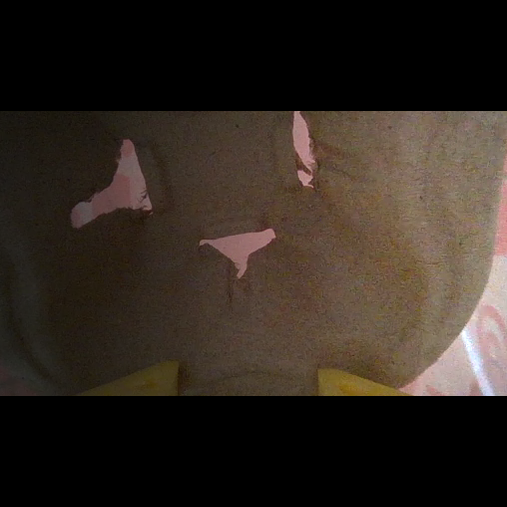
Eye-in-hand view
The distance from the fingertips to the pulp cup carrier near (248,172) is 2.6 in.
